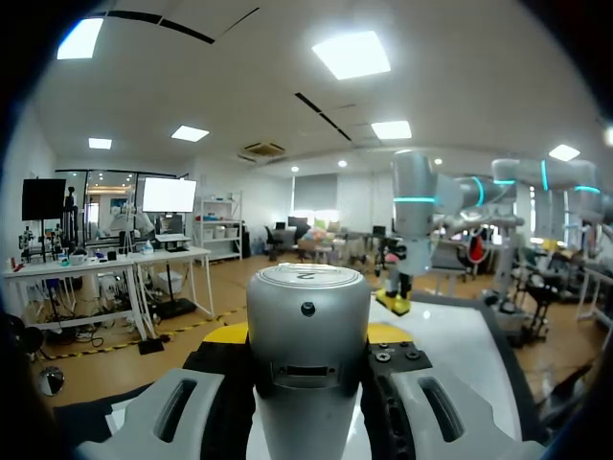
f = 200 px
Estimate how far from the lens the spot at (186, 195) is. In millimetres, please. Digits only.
1885
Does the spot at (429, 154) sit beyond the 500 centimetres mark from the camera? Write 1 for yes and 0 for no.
0
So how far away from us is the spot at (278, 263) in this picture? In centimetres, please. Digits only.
480.9
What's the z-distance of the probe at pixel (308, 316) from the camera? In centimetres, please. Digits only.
6.7
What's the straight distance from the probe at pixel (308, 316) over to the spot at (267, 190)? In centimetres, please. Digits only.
614.1
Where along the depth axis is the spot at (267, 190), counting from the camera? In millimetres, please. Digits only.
5894
